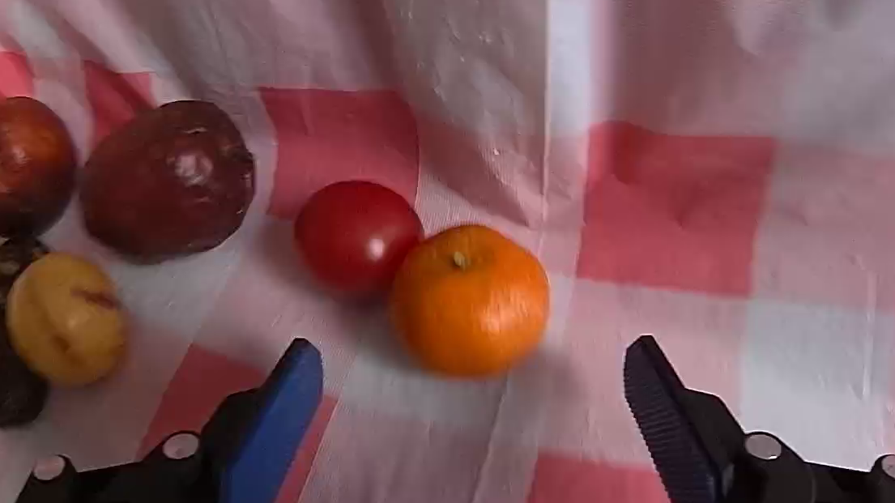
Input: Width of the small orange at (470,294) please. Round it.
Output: roughly 0.04 metres
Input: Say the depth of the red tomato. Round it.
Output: roughly 0.13 metres
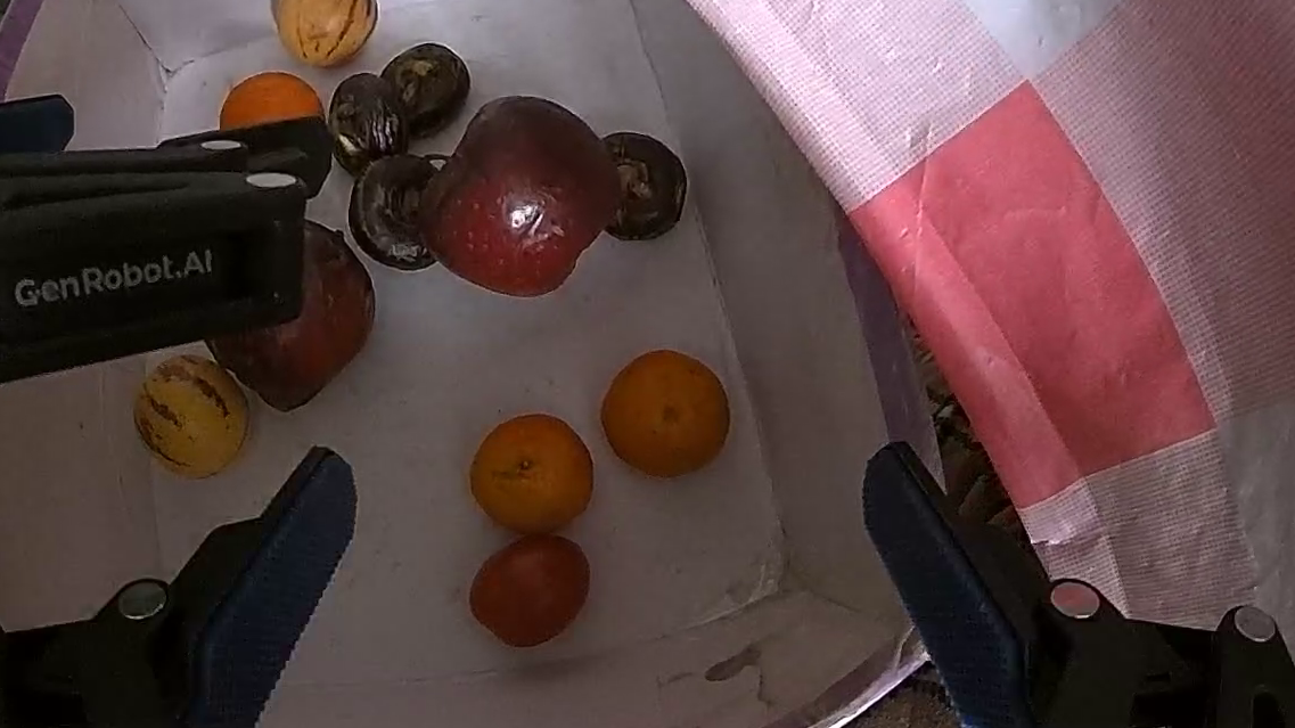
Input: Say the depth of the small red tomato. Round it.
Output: roughly 0.21 metres
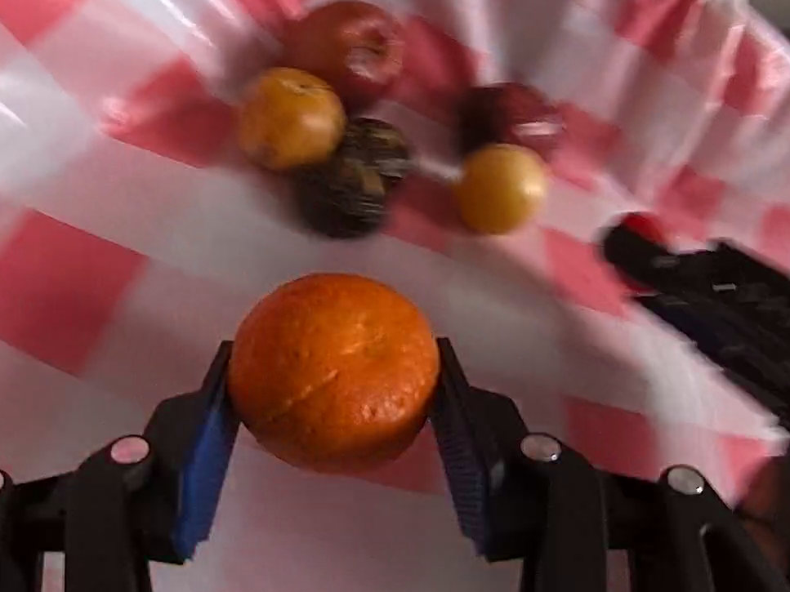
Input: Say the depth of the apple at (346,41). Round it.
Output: roughly 0.23 metres
